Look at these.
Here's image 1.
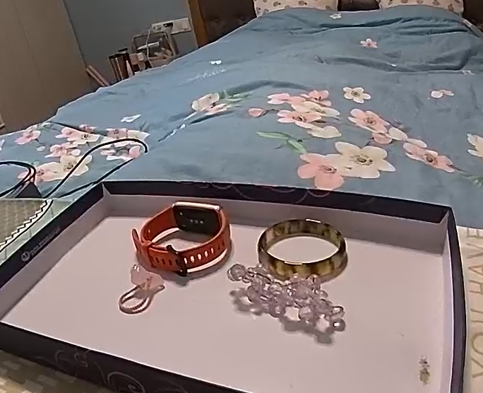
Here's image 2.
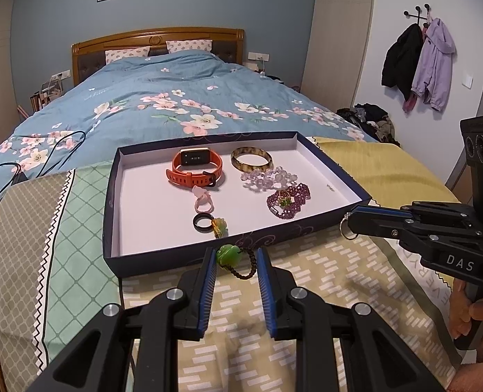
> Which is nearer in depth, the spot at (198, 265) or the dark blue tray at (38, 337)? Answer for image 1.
The dark blue tray at (38, 337)
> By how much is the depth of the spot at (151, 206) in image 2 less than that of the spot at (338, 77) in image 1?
77.6 cm
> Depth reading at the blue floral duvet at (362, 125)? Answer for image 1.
Approximately 75.7 cm
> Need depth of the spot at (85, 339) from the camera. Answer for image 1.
Approximately 24.4 cm
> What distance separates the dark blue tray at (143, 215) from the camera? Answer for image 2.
Approximately 21.5 cm
